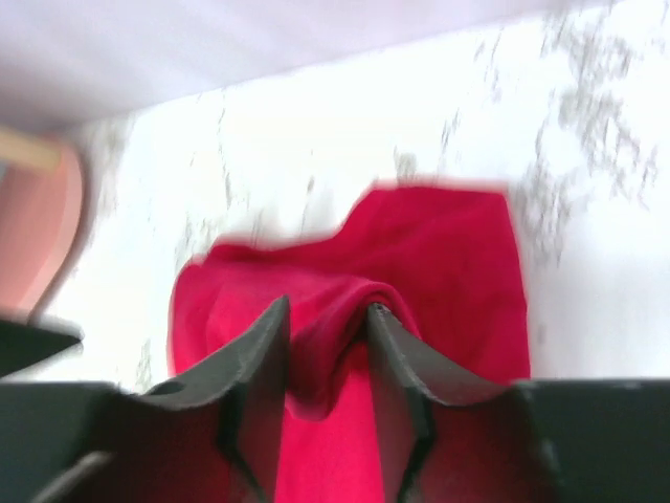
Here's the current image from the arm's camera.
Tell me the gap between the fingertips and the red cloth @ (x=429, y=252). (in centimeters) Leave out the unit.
8.4
